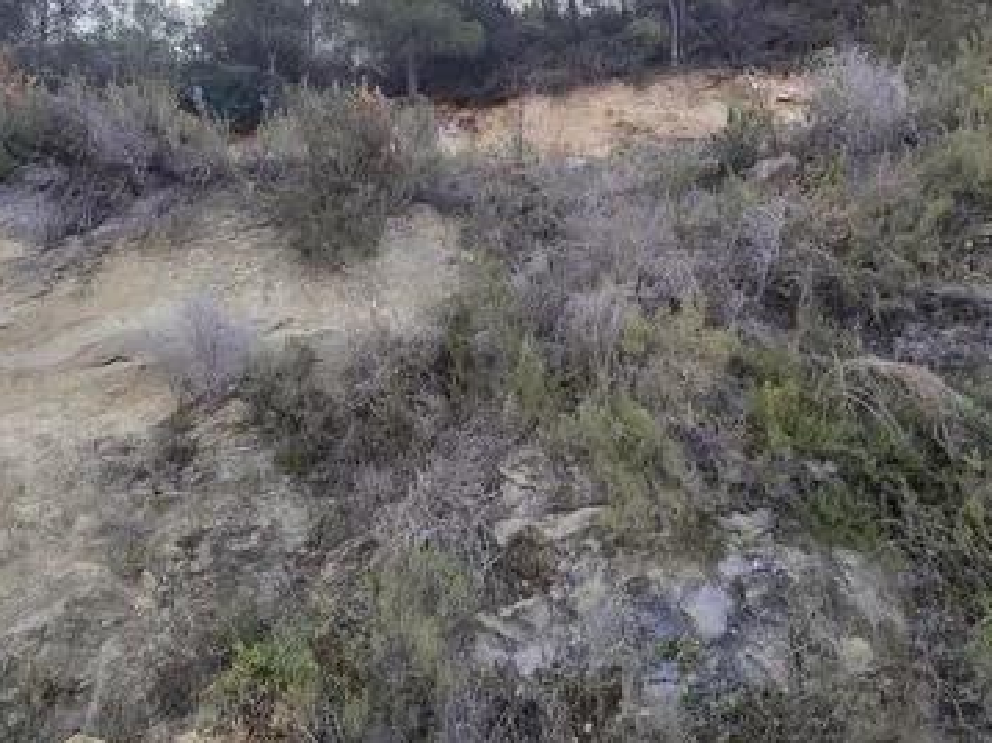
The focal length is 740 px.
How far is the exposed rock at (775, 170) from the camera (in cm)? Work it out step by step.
Edge pixels: (747, 175), (798, 162)
Real size ≈ 37.5 cm
Size in pixels = √((798 − 747)² + (175 − 162)²) = 53 px
Depth = focal length × real size ÷ size in pixels = 740 × 37.5 ÷ 53 = 523.6 cm
